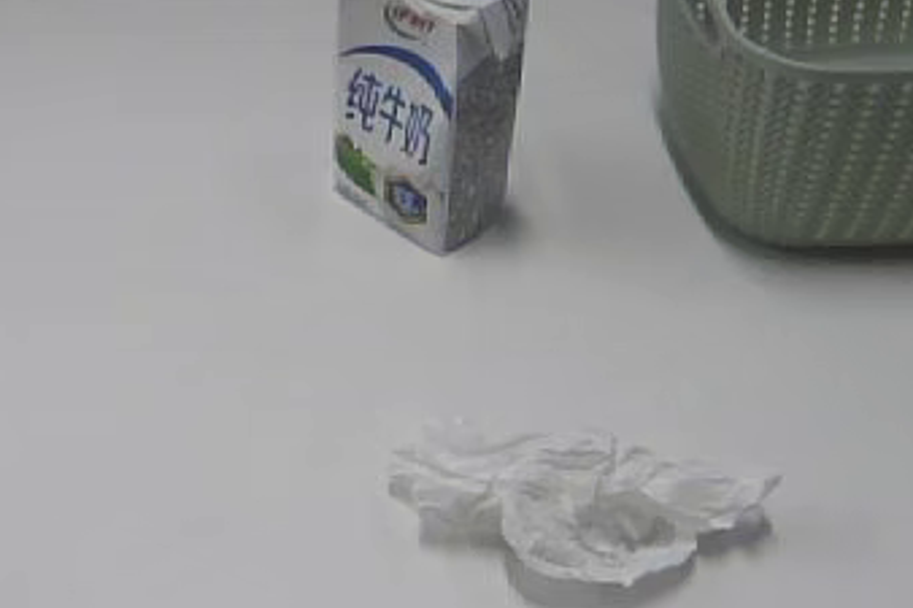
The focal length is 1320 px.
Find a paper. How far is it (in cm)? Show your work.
Position in the image: (592, 509)
Endpoints: (389, 485), (746, 525)
Size in pixels = √((746 - 389)² + (525 - 485)²) = 359 px
Actual size ≈ 11.5 cm
Depth = focal length × actual size / size in pixels = 1320 × 11.5 / 359 = 42.3 cm
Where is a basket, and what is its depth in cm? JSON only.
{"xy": [911, 36], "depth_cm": 61.1}
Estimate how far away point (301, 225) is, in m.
0.551
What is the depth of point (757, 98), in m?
0.473
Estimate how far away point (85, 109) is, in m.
0.612
